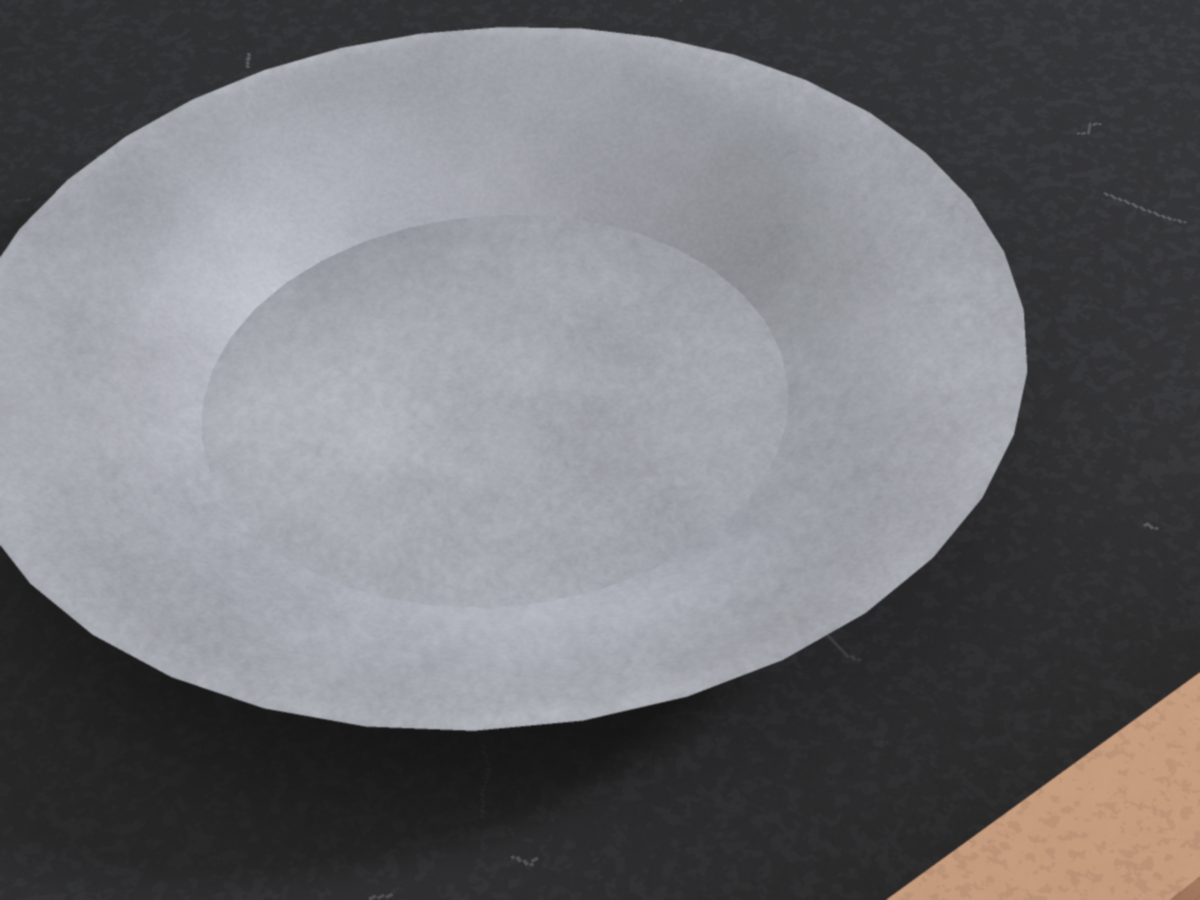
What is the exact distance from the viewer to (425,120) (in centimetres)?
45.8

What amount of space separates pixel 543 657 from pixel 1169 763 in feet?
0.542

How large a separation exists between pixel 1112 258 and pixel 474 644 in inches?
5.60

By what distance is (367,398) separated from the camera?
0.418m

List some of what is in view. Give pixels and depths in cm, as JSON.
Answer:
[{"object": "plate", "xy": [497, 378], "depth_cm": 42.0}]

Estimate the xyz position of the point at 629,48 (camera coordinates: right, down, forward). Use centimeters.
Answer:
(0.5, -7.1, 46.3)

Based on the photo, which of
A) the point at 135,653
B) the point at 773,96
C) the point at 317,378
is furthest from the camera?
the point at 773,96

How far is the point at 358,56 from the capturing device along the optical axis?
1.520 feet

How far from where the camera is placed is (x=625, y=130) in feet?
1.494

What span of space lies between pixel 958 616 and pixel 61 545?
0.131 meters

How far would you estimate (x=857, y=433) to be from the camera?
15.70 inches

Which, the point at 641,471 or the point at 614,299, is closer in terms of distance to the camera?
the point at 641,471

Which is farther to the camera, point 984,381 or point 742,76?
point 742,76

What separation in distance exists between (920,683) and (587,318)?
92mm

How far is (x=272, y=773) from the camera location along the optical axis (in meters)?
0.366

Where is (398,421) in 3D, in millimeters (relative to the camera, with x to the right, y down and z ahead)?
(-32, -5, 413)

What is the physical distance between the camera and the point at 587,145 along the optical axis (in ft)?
1.493

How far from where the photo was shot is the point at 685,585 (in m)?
0.379
